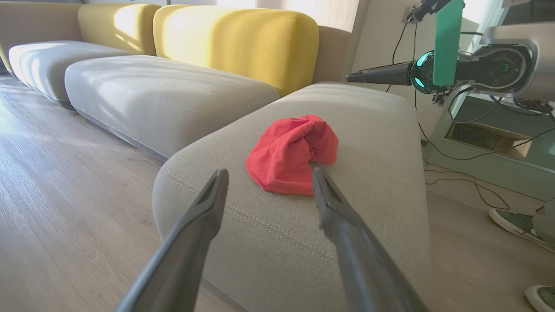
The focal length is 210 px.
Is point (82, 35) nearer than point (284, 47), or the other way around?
point (284, 47)

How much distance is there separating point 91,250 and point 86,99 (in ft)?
2.65

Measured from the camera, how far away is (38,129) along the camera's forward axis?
3.785 ft

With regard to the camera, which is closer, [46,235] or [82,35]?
[46,235]

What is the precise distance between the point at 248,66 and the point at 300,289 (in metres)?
1.08

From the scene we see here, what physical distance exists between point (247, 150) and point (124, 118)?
733mm

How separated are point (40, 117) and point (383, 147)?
1924mm

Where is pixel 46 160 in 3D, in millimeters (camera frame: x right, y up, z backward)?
(-1057, -48, -932)

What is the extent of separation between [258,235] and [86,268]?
1.868ft

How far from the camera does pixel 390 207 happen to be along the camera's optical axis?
363 mm

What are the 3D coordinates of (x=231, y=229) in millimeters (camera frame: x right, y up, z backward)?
(-75, -133, -355)

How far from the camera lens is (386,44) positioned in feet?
4.09

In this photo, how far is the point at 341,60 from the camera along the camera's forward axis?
117.1 centimetres

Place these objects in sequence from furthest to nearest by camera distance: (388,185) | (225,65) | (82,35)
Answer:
(82,35) → (225,65) → (388,185)

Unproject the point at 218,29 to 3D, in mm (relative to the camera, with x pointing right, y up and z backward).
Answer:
(-323, 675, -1174)

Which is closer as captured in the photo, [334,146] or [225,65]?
[334,146]

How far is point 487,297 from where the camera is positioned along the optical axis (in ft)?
1.93

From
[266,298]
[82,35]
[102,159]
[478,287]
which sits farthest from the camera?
[82,35]

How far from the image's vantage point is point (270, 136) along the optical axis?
17.05 inches

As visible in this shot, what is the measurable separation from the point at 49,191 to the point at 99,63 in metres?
0.70

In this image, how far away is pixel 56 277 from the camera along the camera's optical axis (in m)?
0.53

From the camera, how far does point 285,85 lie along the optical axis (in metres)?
1.09

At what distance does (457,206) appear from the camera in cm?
93.5
